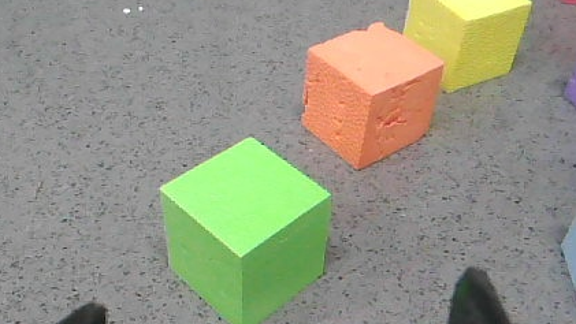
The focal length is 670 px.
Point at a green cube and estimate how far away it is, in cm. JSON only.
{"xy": [248, 219], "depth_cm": 31.2}
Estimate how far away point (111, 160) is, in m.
0.427
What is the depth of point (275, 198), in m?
0.322
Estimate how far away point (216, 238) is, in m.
0.304
